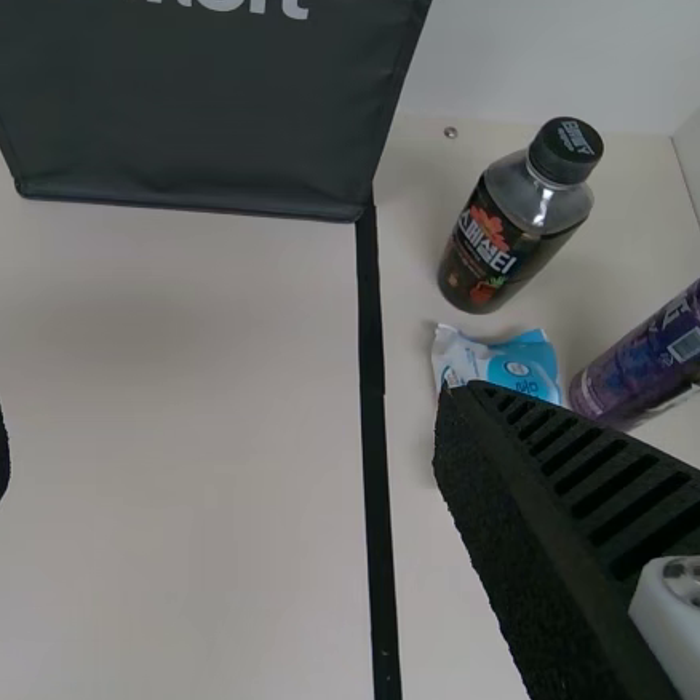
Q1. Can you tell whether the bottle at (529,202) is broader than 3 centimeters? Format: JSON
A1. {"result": true}

